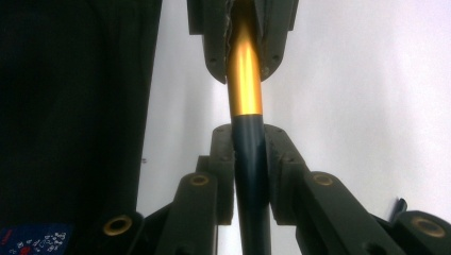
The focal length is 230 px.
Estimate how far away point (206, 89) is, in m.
0.166
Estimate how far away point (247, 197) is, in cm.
8.1
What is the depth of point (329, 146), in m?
0.165
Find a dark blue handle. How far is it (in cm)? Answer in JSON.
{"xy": [250, 175], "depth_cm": 8.1}
